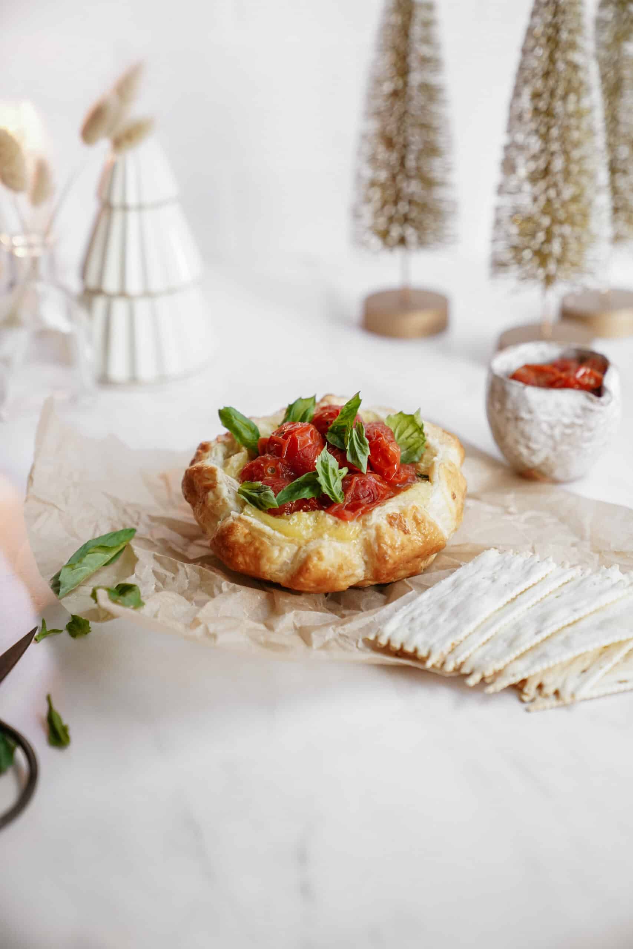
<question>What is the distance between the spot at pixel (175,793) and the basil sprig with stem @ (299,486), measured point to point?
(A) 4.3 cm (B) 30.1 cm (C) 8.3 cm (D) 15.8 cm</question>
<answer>(D)</answer>
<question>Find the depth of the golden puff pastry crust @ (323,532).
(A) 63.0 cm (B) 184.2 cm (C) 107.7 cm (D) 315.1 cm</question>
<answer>(A)</answer>
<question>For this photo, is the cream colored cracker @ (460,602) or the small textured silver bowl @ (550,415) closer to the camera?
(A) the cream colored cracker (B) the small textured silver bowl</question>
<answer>(A)</answer>
